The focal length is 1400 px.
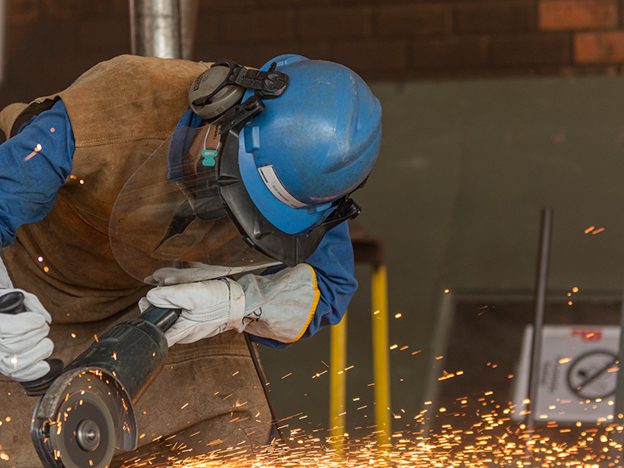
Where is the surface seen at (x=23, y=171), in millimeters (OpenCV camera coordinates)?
(-521, -113, 2525)

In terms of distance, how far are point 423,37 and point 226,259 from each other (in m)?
4.55

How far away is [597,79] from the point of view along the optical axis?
688cm

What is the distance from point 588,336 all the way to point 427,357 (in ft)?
2.71

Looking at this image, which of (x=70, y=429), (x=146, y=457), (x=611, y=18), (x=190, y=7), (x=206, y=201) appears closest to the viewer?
(x=70, y=429)

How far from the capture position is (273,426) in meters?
3.47

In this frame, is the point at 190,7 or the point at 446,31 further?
the point at 446,31

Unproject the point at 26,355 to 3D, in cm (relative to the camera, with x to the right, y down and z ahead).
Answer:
(-44, 19, 215)

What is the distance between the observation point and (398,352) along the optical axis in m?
7.19

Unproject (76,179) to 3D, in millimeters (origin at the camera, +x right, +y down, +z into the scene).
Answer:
(-462, -107, 2737)

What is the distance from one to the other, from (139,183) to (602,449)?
4360mm

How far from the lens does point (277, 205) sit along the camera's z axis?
2.50 metres

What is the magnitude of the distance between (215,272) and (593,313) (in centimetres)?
448

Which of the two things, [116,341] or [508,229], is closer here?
[116,341]

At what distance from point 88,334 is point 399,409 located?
153 inches

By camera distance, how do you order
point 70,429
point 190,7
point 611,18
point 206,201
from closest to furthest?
point 70,429 → point 206,201 → point 190,7 → point 611,18

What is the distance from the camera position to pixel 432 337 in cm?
708

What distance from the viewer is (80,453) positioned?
202 centimetres

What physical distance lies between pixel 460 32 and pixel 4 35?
93.1 inches

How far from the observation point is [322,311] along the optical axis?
2933 mm

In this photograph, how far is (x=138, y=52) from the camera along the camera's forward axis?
383 cm

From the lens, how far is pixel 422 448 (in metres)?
5.76

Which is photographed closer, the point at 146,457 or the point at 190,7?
the point at 146,457
